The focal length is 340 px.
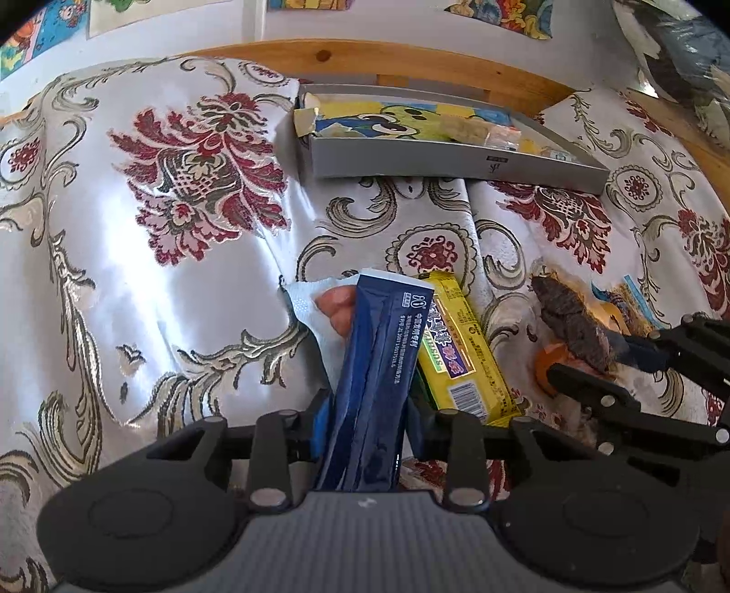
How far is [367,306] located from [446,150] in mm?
183

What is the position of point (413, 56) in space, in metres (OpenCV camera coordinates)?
(0.068, -0.392, 0.396)

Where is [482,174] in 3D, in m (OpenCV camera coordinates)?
(0.108, -0.135, 0.289)

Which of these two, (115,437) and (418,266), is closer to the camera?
(115,437)

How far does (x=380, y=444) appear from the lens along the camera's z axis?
5.05 inches

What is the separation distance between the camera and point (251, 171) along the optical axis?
0.234 metres

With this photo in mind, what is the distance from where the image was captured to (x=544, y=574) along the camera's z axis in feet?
0.118

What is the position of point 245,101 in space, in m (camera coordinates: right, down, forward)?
(-0.118, -0.207, 0.261)

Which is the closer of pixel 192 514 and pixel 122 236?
pixel 192 514

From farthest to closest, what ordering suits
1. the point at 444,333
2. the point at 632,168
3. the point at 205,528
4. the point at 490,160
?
the point at 632,168 > the point at 490,160 > the point at 444,333 > the point at 205,528

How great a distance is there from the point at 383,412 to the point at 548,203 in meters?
0.281

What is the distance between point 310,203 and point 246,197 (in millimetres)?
64

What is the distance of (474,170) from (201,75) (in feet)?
0.949

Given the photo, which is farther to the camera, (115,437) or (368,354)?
(368,354)

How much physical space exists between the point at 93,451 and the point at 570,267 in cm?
35.7

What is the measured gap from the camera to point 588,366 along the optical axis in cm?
16.7

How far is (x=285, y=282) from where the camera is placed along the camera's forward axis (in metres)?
0.205

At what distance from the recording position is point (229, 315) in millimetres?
177

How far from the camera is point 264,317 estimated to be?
0.608 feet

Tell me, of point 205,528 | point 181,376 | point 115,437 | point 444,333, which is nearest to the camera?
point 205,528

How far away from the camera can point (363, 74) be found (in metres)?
0.403

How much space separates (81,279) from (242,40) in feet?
1.601

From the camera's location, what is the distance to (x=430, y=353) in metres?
0.184
